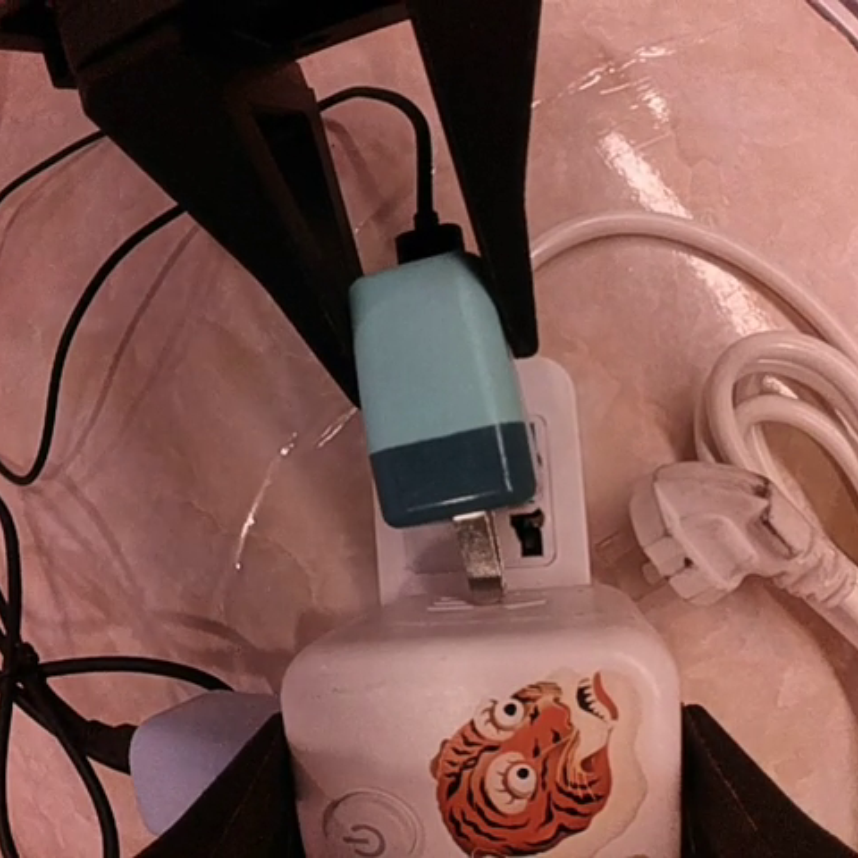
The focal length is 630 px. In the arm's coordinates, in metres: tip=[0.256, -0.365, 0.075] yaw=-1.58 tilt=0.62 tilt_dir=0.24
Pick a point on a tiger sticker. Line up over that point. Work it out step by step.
Tiger sticker: pixel (538, 776)
Spot straight below the gripper: (487, 742)
Error right in the picture ≈ 0.010 m
Error up in the picture ≈ 0.002 m
Picture right, in the arm's axes = (cos(yaw), sin(yaw)) = (cos(-1.58), sin(-1.58)) = (-0.009, -1.000)
Picture up, in the arm's axes = (-sin(yaw), cos(yaw)) = (1.000, -0.009)
Move = error right · picture right + error up · picture up = 0.010 · (-0.009, -1.000) + 0.002 · (1.000, -0.009) = (0.002, -0.010) m
Target = tip + move = (0.256, -0.365) + (0.002, -0.010) = (0.258, -0.375) m
Distance to move = √(0.002² + (-0.010)²) = 0.010 m
Lined up before the move (within 0.02 m)? 0.010 < 0.02, so yes
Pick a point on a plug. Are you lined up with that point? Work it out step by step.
Plug: pixel (714, 526)
Spot straight below the gripper: (487, 742)
Error right in the picture ≈ 0.044 m
Error up in the picture ≈ 0.033 m
Picture right, in the arm's axes = (cos(yaw), sin(yaw)) = (cos(-1.58), sin(-1.58)) = (-0.009, -1.000)
Picture up, in the arm's axes = (-sin(yaw), cos(yaw)) = (1.000, -0.009)
Move = error right · picture right + error up · picture up = 0.044 · (-0.009, -1.000) + 0.033 · (1.000, -0.009) = (0.033, -0.044) m
Target = tip + move = (0.256, -0.365) + (0.033, -0.044) = (0.289, -0.409) m
Distance to move = √(0.033² + (-0.044)²) = 0.055 m
Lined up (within 0.02 m)? 0.055 ≥ 0.02, so no
